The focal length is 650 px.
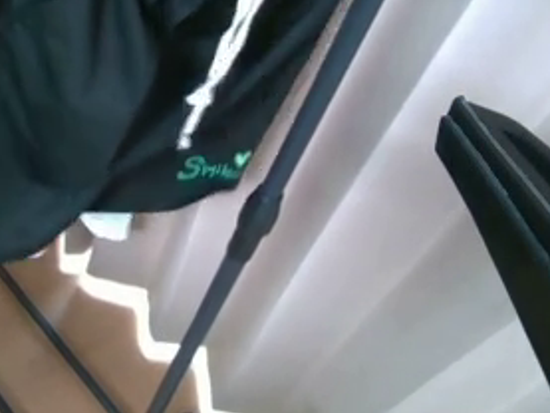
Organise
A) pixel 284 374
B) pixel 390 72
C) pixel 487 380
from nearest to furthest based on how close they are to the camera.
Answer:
pixel 390 72
pixel 487 380
pixel 284 374

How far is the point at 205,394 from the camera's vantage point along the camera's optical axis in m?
1.344

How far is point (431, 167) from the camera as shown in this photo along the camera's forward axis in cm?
81.2

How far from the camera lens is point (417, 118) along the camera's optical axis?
31.11 inches

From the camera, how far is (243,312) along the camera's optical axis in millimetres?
1213

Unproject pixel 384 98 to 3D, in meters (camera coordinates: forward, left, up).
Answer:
(0.800, -0.129, 0.131)

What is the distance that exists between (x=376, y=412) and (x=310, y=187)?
41.1cm

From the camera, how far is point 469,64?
718mm

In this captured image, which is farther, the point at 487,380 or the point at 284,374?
the point at 284,374

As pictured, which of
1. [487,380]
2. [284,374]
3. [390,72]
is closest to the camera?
[390,72]

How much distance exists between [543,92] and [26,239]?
26.71 inches

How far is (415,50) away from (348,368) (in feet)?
1.893

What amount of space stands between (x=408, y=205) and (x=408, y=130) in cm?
10.8

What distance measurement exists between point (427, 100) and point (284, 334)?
1.809 feet

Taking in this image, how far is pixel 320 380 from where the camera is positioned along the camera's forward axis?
1.168 metres

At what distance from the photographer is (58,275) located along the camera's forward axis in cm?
138.0

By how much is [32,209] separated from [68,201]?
0.174ft

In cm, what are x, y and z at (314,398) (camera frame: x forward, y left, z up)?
(119.8, -6.4, -33.8)

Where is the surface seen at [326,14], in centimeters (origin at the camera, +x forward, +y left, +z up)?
(80.6, -6.3, 23.9)

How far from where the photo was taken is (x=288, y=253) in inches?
41.91

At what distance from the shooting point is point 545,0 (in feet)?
2.095

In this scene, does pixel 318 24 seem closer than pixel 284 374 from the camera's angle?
Yes

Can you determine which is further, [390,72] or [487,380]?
[487,380]
